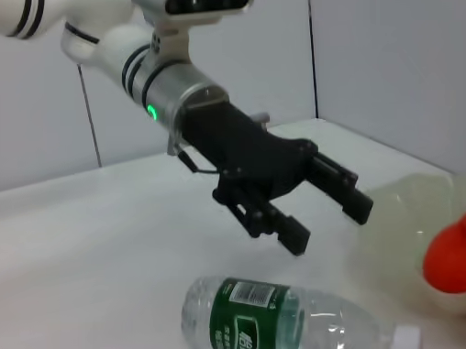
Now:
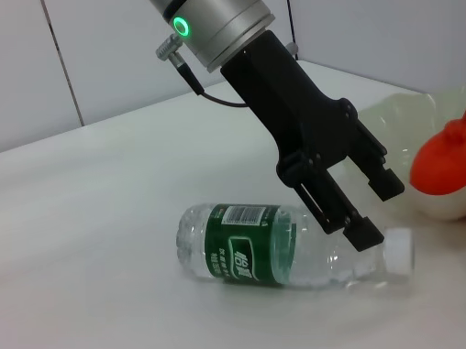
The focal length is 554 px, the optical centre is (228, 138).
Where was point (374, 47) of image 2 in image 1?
[395, 117]
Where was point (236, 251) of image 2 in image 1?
[241, 331]
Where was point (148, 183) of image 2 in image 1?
[158, 238]
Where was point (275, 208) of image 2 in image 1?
[284, 290]
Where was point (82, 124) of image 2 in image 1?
[99, 164]
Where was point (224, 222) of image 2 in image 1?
[231, 299]
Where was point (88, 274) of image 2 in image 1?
[90, 333]
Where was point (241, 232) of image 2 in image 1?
[248, 312]
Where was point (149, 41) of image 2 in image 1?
hidden
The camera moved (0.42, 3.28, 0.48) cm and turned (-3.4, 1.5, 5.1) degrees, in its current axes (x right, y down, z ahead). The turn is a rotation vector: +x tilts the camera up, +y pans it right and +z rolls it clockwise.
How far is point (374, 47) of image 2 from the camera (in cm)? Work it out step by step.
Match in image 1: (395, 117)
Lens distortion: small
Without the rotation = (395, 117) rotated by (3.4, -1.5, -5.1) degrees = (376, 70)
Disparity in y = 70 − 47 = 23 px
Pixels from centre = 70 − 138 = -68 px
Depth = (focal length × move down − pixels from centre × move ahead) ÷ disparity = (554 × 3.28 − (-68) × 0.48) ÷ 23 = (1817.12 − (-32.64)) ÷ 23 = 1849.76 ÷ 23 = 80.4 cm
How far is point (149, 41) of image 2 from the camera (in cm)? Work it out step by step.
Match in image 1: hidden, so can't triangulate
Estimated depth ≈ 91.9 cm
